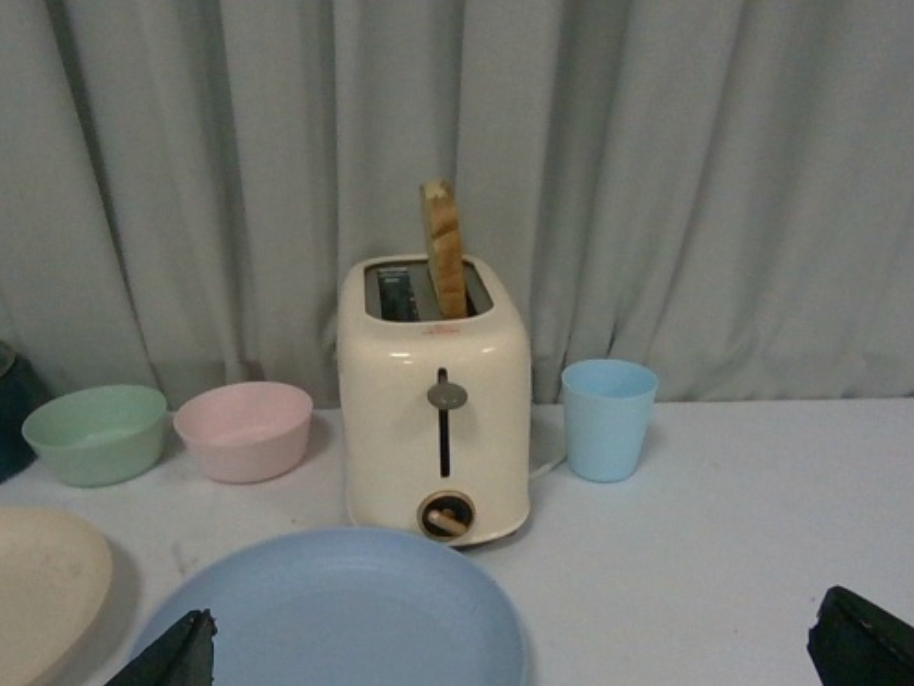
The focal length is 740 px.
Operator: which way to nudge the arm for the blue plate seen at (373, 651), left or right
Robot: Left, that's it.
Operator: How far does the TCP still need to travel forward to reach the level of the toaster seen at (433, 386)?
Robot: 33.4 centimetres along the approach axis.
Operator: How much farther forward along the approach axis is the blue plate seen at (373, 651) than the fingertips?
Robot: About 24.6 centimetres.
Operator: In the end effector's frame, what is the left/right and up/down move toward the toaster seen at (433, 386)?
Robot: Move the gripper 0.3 centimetres to the left and 12.2 centimetres down.
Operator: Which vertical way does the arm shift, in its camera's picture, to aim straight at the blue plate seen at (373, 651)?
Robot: Nudge it down.
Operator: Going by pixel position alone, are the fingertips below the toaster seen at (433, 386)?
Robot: Yes.
